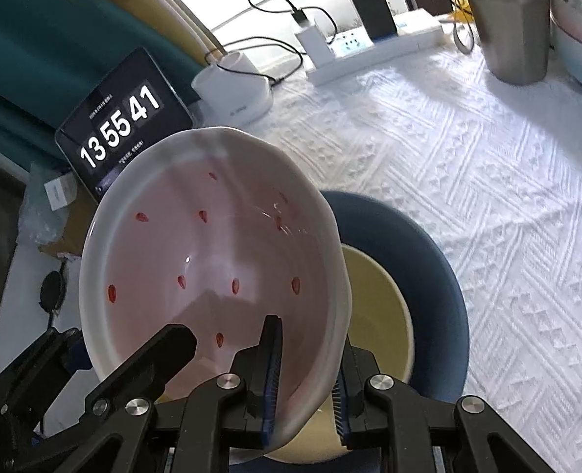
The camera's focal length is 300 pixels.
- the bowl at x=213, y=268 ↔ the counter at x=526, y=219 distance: 21 cm
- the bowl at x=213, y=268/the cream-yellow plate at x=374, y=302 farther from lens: The bowl
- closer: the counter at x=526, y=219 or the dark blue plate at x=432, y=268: The dark blue plate
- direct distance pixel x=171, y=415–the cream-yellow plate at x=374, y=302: 9 cm
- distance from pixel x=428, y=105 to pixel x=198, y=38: 34 cm
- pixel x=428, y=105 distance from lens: 25 cm
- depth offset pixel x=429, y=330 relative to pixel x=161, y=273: -3 cm
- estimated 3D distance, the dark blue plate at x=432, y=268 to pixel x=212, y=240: 10 cm
